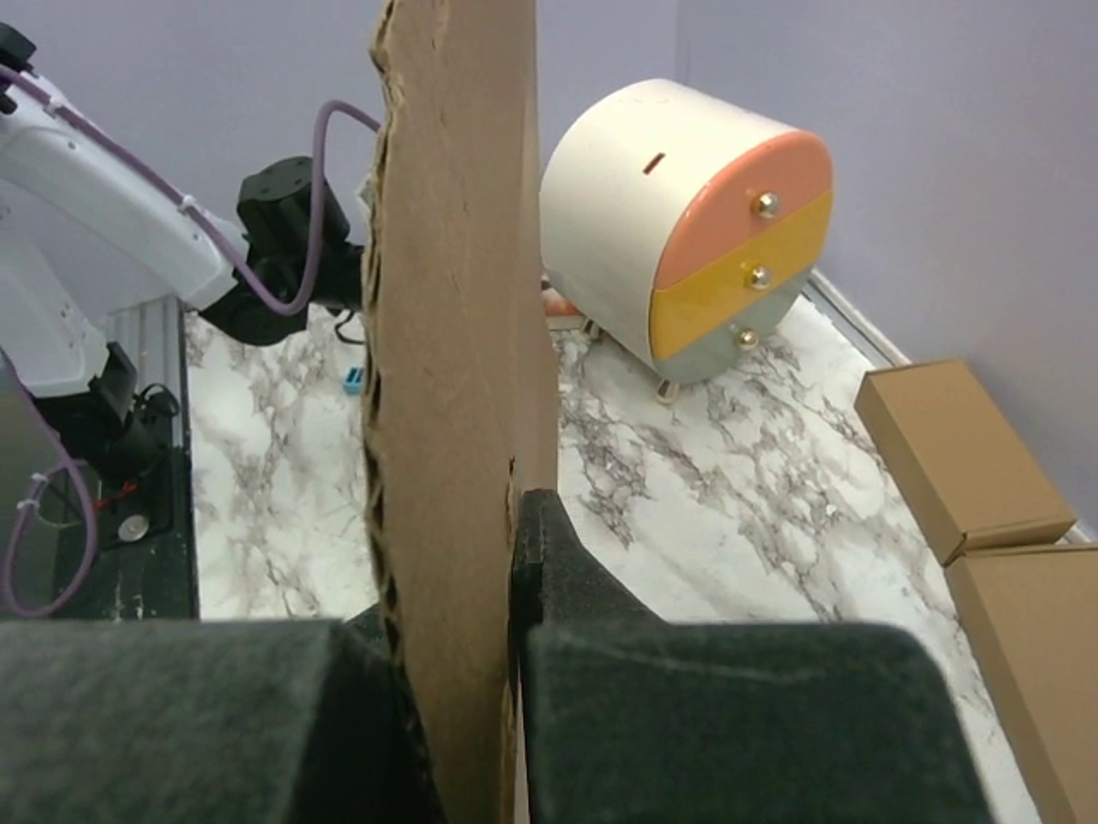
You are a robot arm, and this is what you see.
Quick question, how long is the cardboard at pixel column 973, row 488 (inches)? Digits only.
7.1
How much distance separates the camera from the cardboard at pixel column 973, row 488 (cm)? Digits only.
54.6
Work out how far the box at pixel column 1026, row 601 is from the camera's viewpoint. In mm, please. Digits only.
501
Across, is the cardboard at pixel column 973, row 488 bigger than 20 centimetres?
no
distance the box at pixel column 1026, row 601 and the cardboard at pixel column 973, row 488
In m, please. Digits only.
0.093
